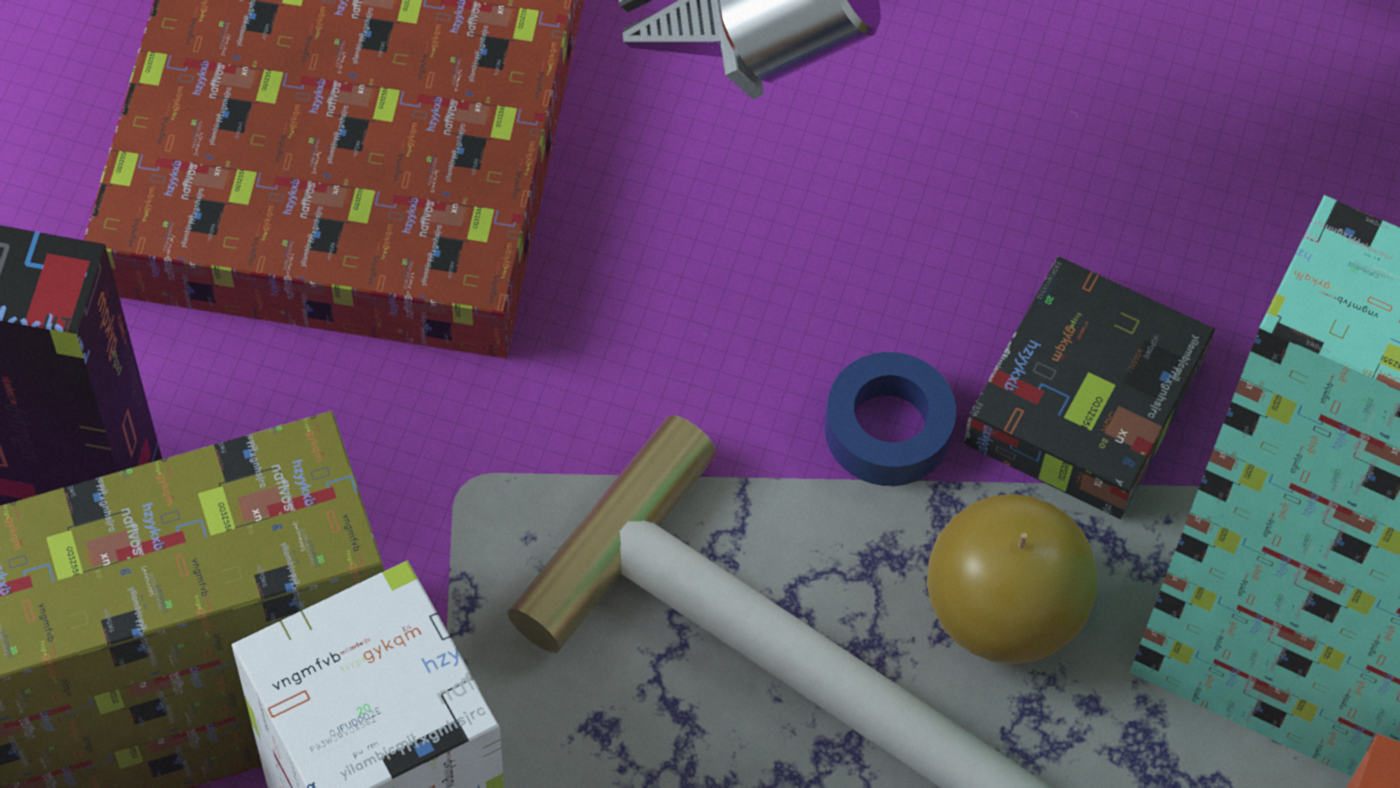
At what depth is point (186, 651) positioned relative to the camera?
1.193 metres

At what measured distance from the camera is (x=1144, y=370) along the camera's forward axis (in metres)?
1.374

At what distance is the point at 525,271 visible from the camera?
4.659 feet

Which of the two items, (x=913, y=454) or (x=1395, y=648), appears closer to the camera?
(x=1395, y=648)

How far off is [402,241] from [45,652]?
0.287m

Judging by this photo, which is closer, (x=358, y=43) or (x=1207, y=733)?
(x=1207, y=733)

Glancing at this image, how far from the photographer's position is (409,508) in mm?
1367

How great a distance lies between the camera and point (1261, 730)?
1327 millimetres

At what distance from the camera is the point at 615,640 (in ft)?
4.403

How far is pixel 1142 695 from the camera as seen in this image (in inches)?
52.66

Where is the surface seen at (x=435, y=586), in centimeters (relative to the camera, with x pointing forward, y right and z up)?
(135.1, -11.0, -8.0)

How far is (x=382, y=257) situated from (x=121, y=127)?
131mm

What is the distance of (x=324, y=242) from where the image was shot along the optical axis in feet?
4.519

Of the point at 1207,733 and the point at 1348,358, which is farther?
the point at 1207,733

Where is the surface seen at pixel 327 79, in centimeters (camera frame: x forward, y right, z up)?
(141.5, -16.2, 13.7)

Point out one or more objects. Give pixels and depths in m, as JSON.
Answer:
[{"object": "box", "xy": [1088, 387], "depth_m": 1.369}, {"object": "hammer", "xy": [738, 616], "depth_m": 1.322}]

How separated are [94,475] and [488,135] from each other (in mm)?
234

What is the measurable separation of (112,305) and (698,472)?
10.41 inches
